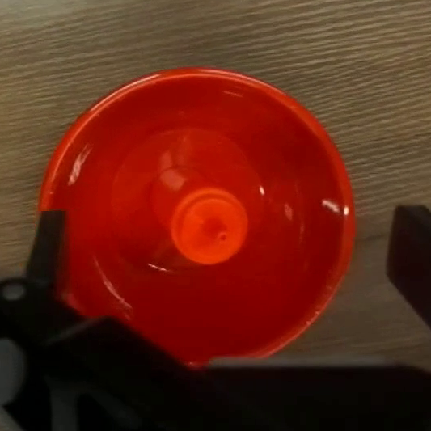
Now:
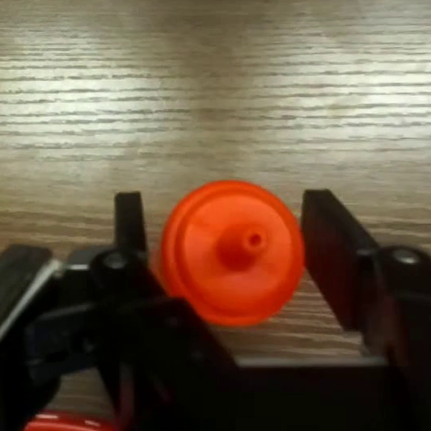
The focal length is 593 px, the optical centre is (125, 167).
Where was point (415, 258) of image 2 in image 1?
on the gripper
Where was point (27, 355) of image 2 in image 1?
on the gripper
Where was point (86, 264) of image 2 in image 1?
on the gripper
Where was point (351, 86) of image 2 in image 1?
out of view
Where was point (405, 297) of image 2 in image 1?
on the gripper
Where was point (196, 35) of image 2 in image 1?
out of view
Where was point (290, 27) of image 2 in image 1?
out of view
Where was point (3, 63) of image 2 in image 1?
out of view
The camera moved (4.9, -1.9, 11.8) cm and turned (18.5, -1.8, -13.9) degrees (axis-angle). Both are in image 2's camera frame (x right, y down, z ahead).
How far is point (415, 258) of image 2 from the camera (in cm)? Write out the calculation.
Match in image 1: it moves with the camera, so can't triangulate
Estimated depth ≈ 12.5 cm
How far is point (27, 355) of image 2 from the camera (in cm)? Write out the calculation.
Match in image 1: it moves with the camera, so can't triangulate
Estimated depth ≈ 9.6 cm
